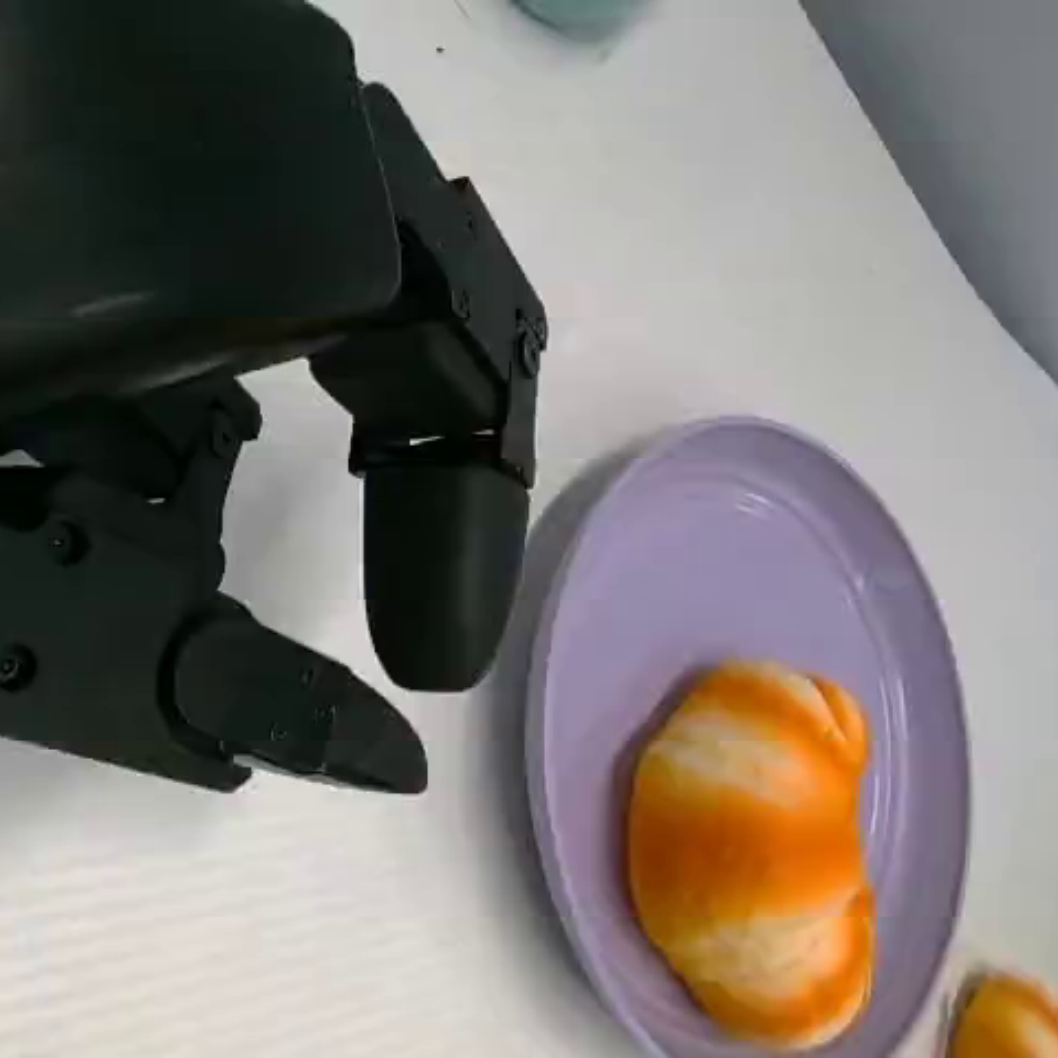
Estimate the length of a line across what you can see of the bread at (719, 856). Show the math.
Real size ~ 5.8 cm
Edge pixels: (629, 856), (862, 856)
Size in pixels = 862 - 629 = 233 px
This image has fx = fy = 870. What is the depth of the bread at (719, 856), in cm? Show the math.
Depth = focal length * real size / size in pixels = 870 * 5.8 / 233 = 21.7 cm
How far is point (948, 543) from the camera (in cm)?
36.4
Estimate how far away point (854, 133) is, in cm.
37.6
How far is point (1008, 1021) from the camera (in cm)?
29.7
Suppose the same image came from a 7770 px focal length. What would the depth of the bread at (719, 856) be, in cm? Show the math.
Depth = focal length * real size / size in pixels = 7770 * 5.8 / 233 = 193.4 cm
